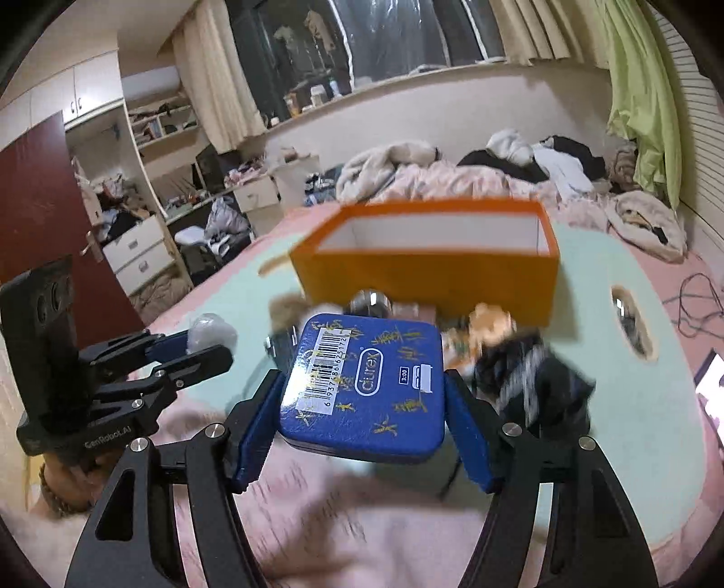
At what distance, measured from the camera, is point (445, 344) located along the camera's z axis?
179mm

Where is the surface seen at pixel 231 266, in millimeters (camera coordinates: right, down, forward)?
(-544, -158, 1078)

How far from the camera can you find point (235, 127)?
59.42 inches

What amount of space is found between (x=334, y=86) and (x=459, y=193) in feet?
4.312

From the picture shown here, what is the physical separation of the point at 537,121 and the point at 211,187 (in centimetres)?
225.6

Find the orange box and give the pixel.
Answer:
(426, 267)

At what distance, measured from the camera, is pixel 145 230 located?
1.403 m

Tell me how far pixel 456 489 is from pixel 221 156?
2.270 meters

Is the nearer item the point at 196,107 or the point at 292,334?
the point at 292,334

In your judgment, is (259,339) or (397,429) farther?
(259,339)

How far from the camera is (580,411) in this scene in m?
0.098

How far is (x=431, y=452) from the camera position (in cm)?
8.4

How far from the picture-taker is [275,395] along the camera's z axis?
96 mm

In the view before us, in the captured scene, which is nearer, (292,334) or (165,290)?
(292,334)

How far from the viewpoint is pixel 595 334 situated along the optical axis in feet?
0.533

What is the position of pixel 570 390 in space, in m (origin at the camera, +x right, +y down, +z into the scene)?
(0.099, 0.041, 0.099)

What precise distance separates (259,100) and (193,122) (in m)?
0.875

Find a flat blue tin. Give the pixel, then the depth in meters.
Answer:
(362, 385), 0.098 meters

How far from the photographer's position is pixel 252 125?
5.039ft
